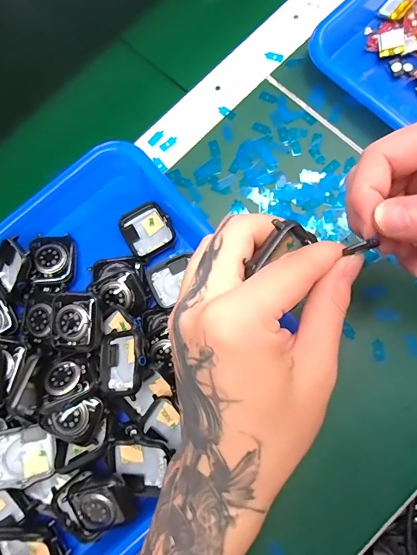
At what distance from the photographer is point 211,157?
0.33 m

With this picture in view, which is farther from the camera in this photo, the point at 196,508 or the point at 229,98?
the point at 229,98

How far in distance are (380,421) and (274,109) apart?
0.858 ft

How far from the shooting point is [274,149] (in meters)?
0.32

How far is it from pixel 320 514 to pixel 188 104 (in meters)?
0.34

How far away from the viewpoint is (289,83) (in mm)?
334

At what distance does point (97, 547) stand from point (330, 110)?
38.6 centimetres

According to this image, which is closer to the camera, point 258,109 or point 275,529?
point 275,529

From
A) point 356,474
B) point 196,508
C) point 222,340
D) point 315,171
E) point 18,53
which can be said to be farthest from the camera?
point 18,53

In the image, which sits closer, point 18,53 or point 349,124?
point 349,124

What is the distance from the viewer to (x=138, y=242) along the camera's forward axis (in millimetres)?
313

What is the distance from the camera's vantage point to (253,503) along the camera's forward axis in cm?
16.3

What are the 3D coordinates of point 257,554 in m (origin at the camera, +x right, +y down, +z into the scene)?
(0.033, 0.188, 0.267)

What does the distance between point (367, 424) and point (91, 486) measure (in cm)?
19.3

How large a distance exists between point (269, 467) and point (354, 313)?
167mm

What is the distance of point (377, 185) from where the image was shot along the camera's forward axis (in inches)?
7.08

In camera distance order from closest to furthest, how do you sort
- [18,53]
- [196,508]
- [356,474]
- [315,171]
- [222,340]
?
[222,340]
[196,508]
[356,474]
[315,171]
[18,53]

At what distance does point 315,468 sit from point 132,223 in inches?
9.05

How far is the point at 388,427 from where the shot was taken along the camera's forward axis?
0.28 m

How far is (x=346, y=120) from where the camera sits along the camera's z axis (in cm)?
32.0

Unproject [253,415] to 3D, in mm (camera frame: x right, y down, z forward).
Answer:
(17, 54, 152)

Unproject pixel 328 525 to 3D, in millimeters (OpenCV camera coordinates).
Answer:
(83, 170, 270)

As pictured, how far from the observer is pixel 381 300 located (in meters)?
0.29
